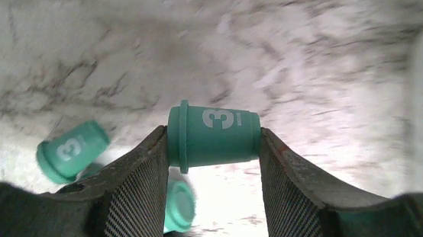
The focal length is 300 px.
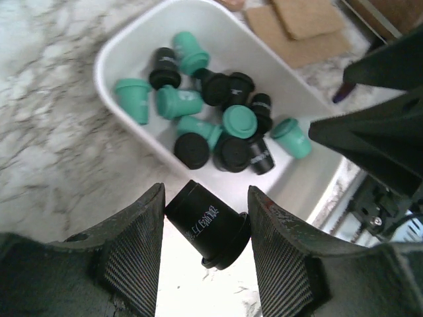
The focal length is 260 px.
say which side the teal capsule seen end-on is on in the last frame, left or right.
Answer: right
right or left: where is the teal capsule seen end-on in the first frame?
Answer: left
